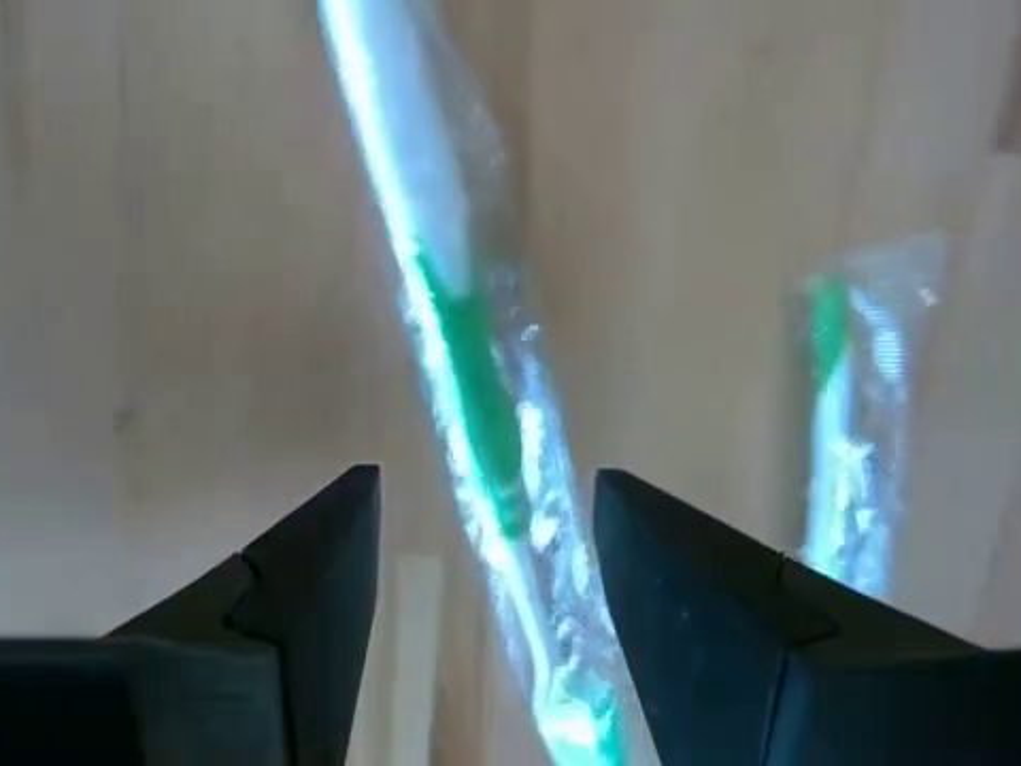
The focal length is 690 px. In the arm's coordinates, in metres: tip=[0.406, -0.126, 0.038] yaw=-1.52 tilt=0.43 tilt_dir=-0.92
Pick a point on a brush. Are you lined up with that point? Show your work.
Brush: at (462, 405)
Going straight down, the gripper lands at: (441, 481)
Error right in the image: about 0.004 m
Error up in the image: about 0.014 m
Image right, in the arm's axes = (cos(yaw), sin(yaw)) = (cos(-1.52), sin(-1.52)) = (0.051, -0.999)
Image up, in the arm's axes = (-sin(yaw), cos(yaw)) = (0.999, 0.051)
Move = error right * image right + error up * image up = 0.004 * (0.051, -0.999) + 0.014 * (0.999, 0.051) = (0.014, -0.003) m
Target = tip + move = (0.406, -0.126) + (0.014, -0.003) = (0.420, -0.129) m
Length of the move = sqrt(0.014^2 + (-0.003)^2) = 0.014 m
Lined up (within 0.02 m)? 0.014 < 0.02, so yes
